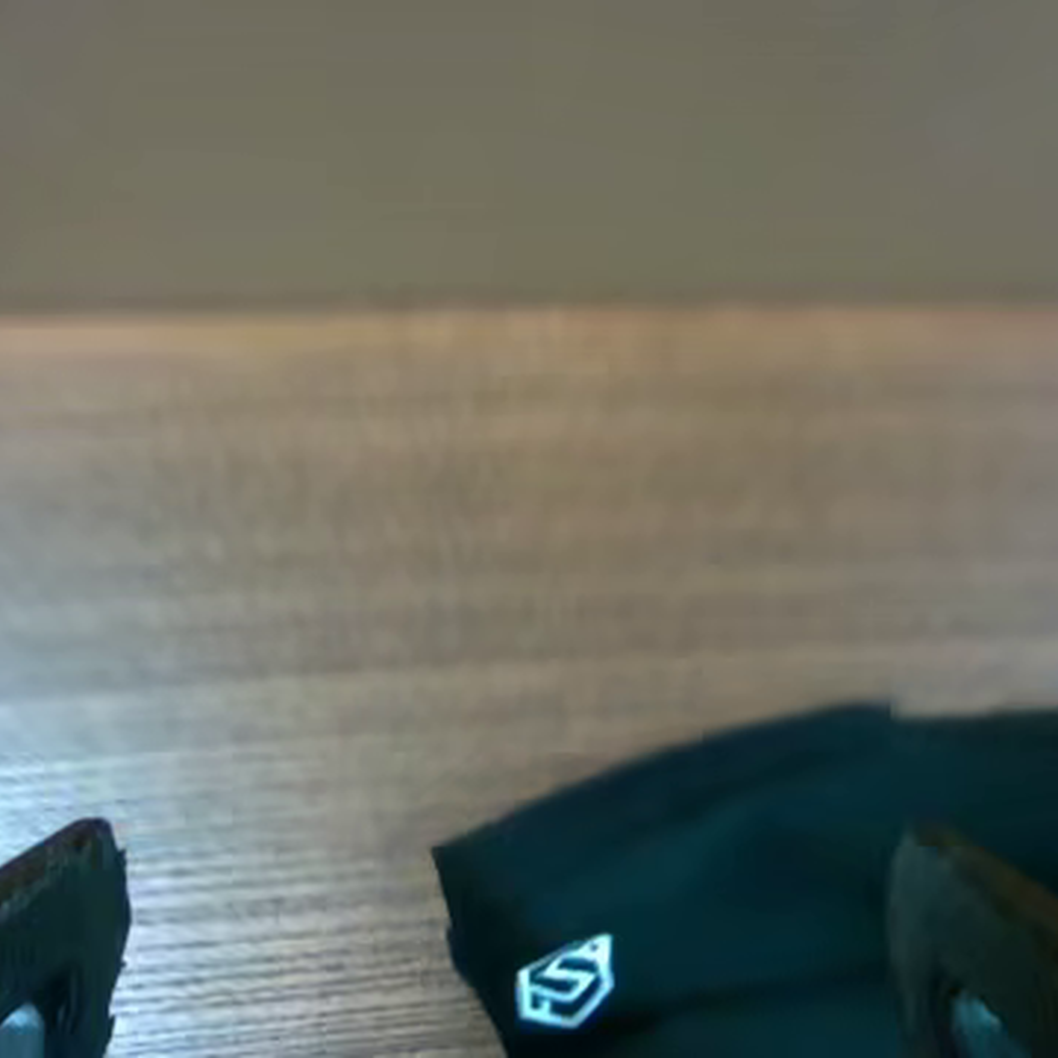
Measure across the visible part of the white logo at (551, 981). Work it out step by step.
Real span ≈ 1.8 cm
Opposite edges: (515, 981), (612, 981)
Span in pixels = 612 - 515 = 97 px
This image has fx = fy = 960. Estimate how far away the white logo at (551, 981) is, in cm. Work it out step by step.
Distance from the camera = focal length · real span / span in pixels = 960 · 1.8 / 97 = 17.8 cm
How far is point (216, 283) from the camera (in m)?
0.24
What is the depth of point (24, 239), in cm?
22.3
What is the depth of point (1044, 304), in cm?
25.9
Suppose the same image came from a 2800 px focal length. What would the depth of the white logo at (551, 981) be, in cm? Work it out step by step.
Distance from the camera = focal length · real span / span in pixels = 2800 · 1.8 / 97 = 52.0 cm
